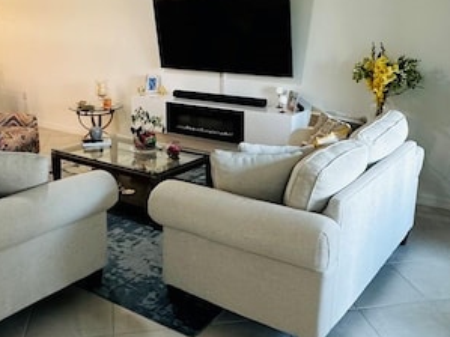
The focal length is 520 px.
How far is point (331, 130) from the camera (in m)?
3.22
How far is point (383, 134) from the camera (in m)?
2.76
